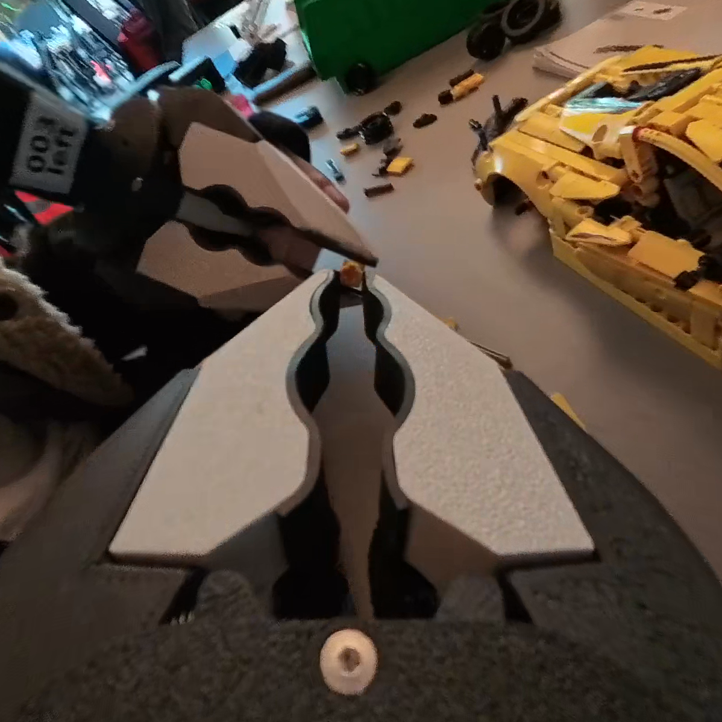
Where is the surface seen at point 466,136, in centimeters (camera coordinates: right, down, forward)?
(8.5, -18.1, 37.6)

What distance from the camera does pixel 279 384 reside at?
0.092 metres

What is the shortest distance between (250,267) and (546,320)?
0.145m

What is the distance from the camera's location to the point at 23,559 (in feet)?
0.212

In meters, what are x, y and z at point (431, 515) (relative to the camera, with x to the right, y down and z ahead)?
(0.010, 0.021, 0.070)

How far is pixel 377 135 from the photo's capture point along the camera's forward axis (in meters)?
0.434

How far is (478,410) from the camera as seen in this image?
3.44 inches

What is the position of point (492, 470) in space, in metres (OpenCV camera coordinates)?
(0.020, 0.017, 0.076)

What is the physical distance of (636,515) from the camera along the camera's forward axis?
7.0 cm

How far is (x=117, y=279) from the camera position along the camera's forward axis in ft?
0.666

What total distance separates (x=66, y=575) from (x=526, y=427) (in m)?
0.070

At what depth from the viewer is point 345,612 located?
7.09 inches

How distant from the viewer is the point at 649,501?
0.072 m

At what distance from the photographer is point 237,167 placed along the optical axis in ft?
0.572
